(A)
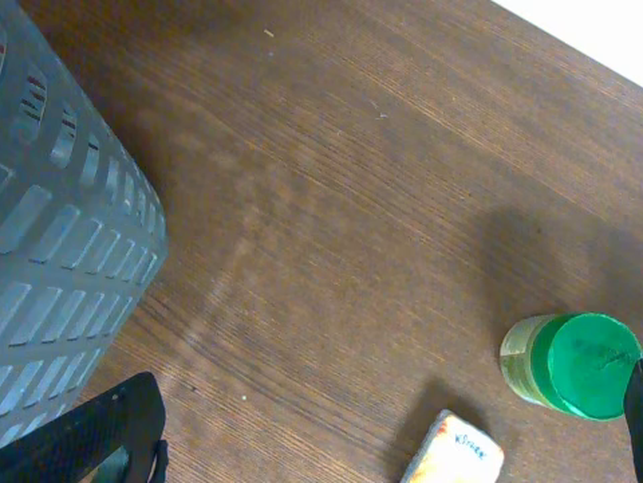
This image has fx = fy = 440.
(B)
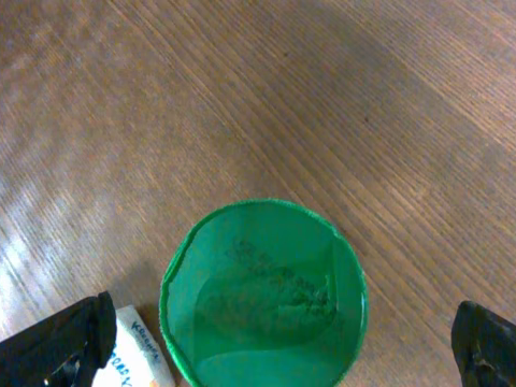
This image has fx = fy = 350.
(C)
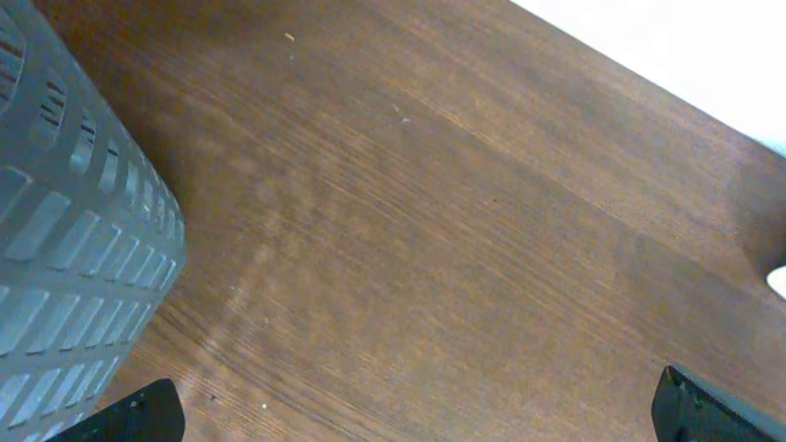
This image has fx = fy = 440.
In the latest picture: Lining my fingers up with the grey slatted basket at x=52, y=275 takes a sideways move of 14cm to the left.
